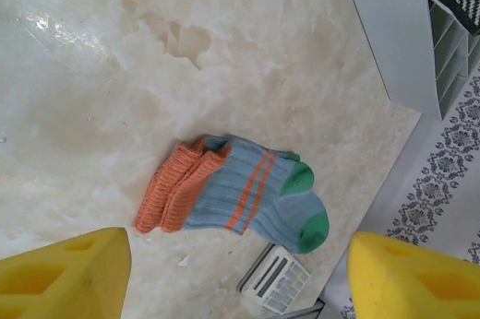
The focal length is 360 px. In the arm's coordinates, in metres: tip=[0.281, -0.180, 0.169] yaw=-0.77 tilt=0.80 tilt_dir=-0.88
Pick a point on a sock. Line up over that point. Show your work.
Sock: at (259, 192)
Where the gripper would land: (27, 74)
Offset right in the image ~ 0.169 m
Offset up in the image ~ -0.177 m
Image right, in the arm's axes = (cos(yaw), sin(yaw)) = (cos(-0.77), sin(-0.77)) = (0.718, -0.696)
Image up, in the arm's axes = (-sin(yaw), cos(yaw)) = (0.696, 0.718)
Move = offset right * image right + offset up * image up = 0.169 * (0.718, -0.696) + (-0.177) * (0.696, 0.718) = (-0.002, -0.245) m
Target = tip + move = (0.281, -0.180) + (-0.002, -0.245) = (0.279, -0.425) m
Distance to move = sqrt((-0.002)**2 + (-0.245)**2) = 0.245 m
Lined up to begin with (within 0.02 m)? 0.245 >= 0.02, so no
